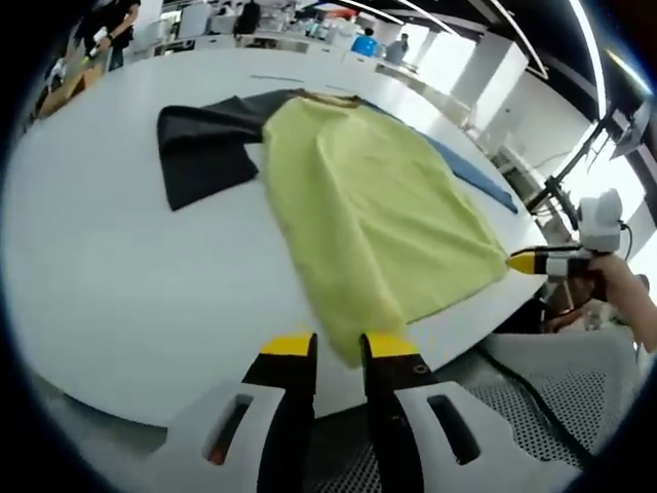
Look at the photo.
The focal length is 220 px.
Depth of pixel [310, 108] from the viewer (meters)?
0.287
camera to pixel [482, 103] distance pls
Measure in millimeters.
2569
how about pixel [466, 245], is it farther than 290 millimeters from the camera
no
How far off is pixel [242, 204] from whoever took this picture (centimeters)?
16.9
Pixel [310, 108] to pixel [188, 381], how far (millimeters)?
354
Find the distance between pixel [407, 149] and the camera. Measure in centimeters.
31.6
